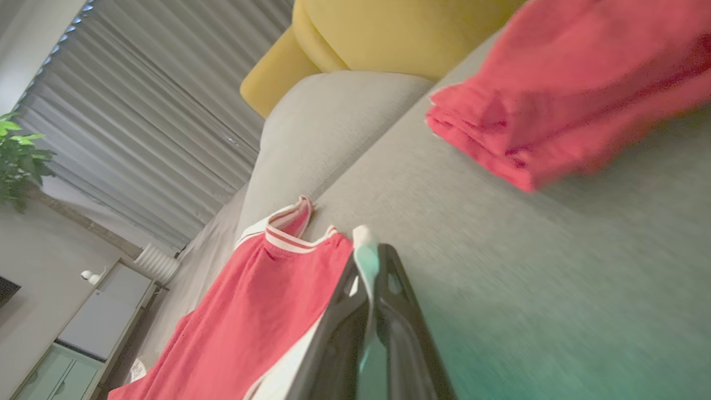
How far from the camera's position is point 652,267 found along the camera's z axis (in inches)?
4.12

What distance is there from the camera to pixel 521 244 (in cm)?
14.6

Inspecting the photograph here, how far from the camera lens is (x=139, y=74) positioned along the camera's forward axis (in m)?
3.120

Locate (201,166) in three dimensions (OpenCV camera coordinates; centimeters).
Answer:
(-165.0, -35.7, 350.7)

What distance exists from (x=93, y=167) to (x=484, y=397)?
423.2 centimetres

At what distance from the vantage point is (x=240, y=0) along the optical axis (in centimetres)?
306.6

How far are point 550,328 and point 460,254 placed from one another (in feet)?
0.194

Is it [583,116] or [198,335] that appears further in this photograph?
[198,335]

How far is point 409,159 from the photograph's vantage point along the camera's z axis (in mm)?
284

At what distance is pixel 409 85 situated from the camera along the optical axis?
599mm

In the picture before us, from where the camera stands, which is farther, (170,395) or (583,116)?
(170,395)

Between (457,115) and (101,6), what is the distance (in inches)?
153.23

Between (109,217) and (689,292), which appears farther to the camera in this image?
(109,217)

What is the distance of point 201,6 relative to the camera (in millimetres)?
3024

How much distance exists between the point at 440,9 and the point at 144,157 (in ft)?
12.092

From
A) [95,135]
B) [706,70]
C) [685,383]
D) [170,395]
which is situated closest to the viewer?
[685,383]

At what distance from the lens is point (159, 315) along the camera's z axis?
2.423m

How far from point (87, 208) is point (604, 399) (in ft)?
13.733

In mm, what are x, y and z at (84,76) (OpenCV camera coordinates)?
(-2499, -1140, 3053)

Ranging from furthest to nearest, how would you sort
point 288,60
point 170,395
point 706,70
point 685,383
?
point 288,60, point 170,395, point 706,70, point 685,383

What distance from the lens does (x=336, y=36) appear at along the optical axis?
1.241m

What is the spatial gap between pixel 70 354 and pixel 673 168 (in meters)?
2.671

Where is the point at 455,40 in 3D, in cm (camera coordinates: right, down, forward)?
(16.3, -25.8, 52.6)
